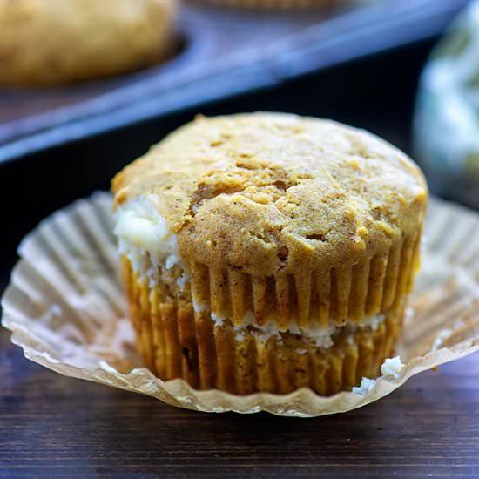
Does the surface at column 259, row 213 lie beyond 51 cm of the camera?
No.
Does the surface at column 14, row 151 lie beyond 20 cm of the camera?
Yes.
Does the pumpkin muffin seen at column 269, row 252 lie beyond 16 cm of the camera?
Yes.
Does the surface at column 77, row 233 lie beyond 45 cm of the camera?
No.
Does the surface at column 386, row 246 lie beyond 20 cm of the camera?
Yes.
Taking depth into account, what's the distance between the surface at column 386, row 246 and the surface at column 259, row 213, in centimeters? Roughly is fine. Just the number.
3
